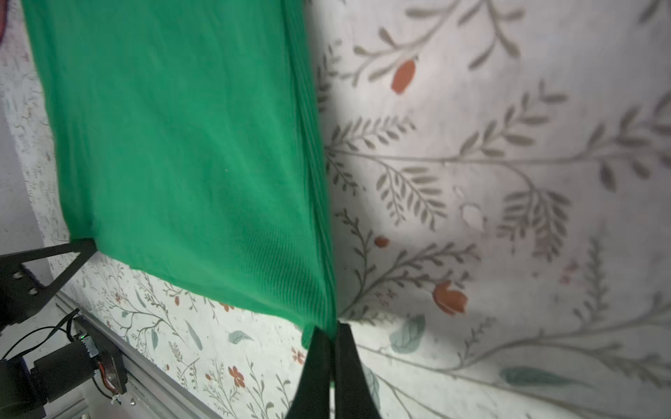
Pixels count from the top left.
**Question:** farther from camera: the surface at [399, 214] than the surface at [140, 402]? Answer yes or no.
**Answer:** no

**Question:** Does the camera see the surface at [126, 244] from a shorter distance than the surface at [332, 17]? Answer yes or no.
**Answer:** no

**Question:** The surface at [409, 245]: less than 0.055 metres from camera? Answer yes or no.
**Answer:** no

